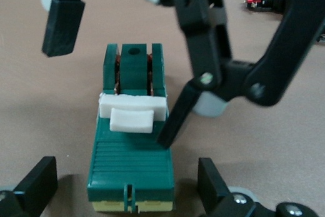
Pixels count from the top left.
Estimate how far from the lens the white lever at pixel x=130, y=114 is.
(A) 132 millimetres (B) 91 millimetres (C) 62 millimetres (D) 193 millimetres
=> A
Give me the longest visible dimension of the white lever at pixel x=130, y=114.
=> 23 millimetres.
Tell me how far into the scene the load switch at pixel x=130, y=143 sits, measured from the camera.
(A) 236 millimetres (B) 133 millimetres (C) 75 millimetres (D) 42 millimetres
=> B
